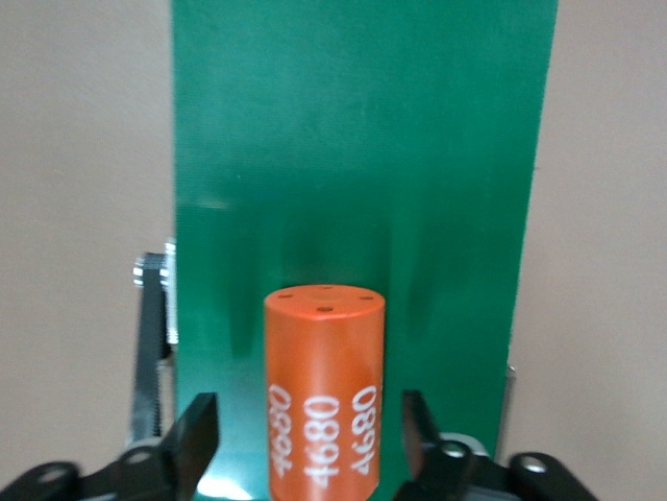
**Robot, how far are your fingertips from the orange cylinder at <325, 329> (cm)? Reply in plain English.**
The orange cylinder at <325, 329> lies roughly 5.5 centimeters from the fingertips.

